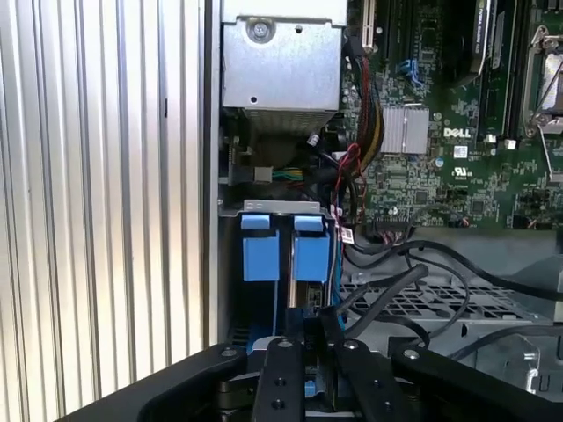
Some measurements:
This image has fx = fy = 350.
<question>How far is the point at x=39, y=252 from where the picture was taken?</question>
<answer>344 millimetres</answer>
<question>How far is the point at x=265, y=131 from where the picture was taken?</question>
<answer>290 millimetres</answer>
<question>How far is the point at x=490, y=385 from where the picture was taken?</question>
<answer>85 millimetres</answer>
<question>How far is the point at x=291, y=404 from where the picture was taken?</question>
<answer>78 millimetres</answer>
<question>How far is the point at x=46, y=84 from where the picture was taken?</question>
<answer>328 millimetres</answer>
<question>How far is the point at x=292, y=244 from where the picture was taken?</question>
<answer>210 millimetres</answer>
